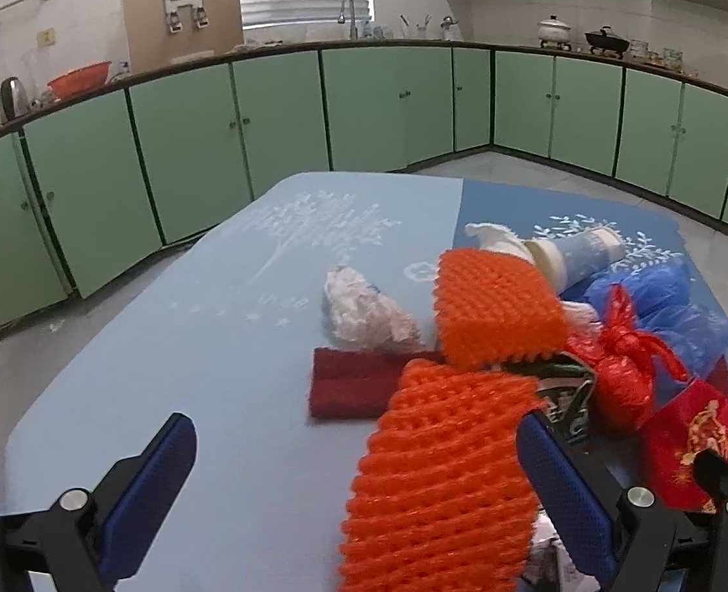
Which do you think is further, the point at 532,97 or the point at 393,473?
the point at 532,97

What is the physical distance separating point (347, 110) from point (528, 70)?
1.27 m

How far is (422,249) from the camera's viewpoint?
0.39 meters

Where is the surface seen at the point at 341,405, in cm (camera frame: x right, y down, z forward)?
(-1.2, 6.2, 22.1)

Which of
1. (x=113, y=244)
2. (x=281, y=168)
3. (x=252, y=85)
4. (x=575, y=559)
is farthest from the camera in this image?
(x=281, y=168)

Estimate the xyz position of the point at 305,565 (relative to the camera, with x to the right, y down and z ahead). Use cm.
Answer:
(-2.7, 12.5, 15.3)

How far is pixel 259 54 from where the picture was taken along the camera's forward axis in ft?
4.59

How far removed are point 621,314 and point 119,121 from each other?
1554 millimetres

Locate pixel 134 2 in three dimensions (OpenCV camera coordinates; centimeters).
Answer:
(-94.9, -123.0, 110.9)

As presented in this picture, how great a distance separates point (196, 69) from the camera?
1.27 metres

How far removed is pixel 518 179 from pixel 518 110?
0.61m

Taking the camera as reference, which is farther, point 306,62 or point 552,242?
point 306,62

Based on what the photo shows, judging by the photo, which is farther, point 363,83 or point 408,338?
point 363,83

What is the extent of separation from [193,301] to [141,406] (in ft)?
0.41

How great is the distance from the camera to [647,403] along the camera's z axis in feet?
0.54

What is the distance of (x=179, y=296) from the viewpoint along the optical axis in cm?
35.0

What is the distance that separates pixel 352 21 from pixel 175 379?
7.809 feet

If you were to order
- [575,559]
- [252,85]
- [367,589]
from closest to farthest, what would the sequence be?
[575,559] < [367,589] < [252,85]

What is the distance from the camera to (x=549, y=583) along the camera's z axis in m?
0.13

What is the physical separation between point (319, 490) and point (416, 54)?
7.228 feet

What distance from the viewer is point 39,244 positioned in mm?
1082

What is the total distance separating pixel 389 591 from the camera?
11.7 centimetres

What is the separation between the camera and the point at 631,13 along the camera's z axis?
1.65 m
